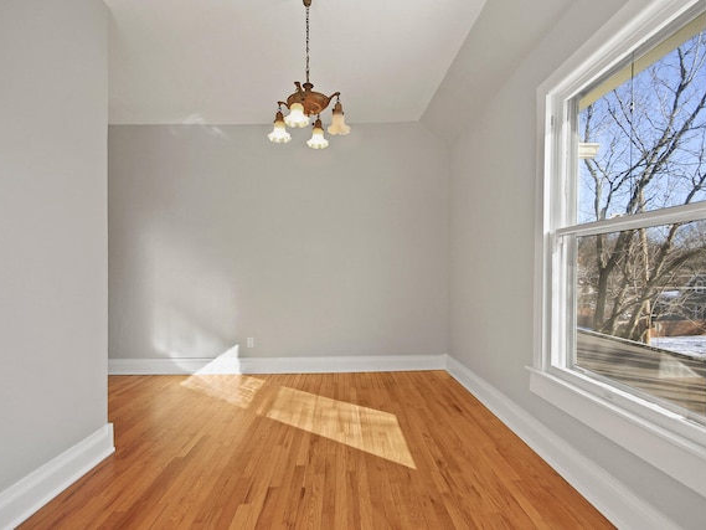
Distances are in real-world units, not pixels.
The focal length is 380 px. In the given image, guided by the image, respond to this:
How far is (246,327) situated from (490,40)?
336cm

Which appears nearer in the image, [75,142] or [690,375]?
[690,375]

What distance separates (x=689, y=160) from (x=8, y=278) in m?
2.77

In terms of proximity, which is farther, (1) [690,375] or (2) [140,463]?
(2) [140,463]

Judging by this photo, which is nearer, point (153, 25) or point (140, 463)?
point (140, 463)

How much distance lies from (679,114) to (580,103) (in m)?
0.67

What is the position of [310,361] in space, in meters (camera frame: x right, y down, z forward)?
(-0.46, 1.05, 4.08)

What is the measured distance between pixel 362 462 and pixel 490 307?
5.30 ft

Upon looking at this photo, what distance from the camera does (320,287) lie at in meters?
4.12

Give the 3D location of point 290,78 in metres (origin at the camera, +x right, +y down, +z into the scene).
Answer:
(-0.53, -1.57, 3.16)

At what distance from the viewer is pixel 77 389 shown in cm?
198

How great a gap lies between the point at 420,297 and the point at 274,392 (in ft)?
6.03

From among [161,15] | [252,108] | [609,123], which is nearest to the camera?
[609,123]

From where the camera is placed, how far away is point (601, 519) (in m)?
1.66

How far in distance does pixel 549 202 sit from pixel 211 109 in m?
3.18

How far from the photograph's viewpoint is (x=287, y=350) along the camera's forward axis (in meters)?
4.08

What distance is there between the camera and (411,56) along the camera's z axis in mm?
2911

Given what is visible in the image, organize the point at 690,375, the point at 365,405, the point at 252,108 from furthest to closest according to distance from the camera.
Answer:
the point at 252,108 > the point at 365,405 > the point at 690,375

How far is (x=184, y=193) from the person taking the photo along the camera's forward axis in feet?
13.2

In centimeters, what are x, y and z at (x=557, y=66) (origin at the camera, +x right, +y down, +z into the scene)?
(113, -110, 213)

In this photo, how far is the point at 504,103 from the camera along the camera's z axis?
2806 mm

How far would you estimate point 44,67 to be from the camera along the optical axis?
69.9 inches

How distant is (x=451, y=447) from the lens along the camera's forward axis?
2.32 m
